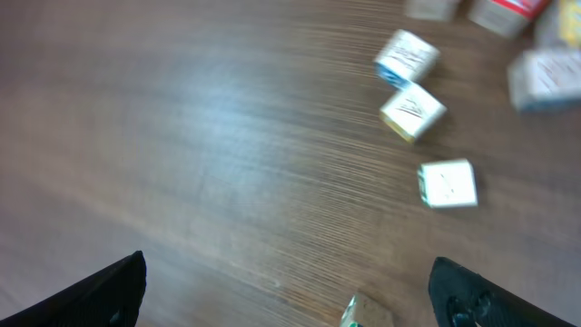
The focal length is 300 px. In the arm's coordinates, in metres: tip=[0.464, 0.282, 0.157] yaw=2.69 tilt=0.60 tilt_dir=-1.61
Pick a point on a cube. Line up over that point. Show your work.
Cube: pixel (445, 176)
Going straight down, the gripper lands at: (338, 224)
Error right in the picture ≈ 0.078 m
Error up in the picture ≈ 0.038 m
Picture right, in the arm's axes = (cos(yaw), sin(yaw)) = (cos(2.69), sin(2.69)) = (-0.900, 0.436)
Picture up, in the arm's axes = (-sin(yaw), cos(yaw)) = (-0.436, -0.900)
Move = error right × picture right + error up × picture up = 0.078 × (-0.900, 0.436) + 0.038 × (-0.436, -0.900) = (-0.087, 0.000) m
New position = tip + move = (0.464, 0.282) + (-0.087, 0.000) = (0.377, 0.282) m
Distance to move = √((-0.087)² + 0.000²) = 0.087 m
Already lined up (within 0.02 m)? 0.087 ≥ 0.02, so no
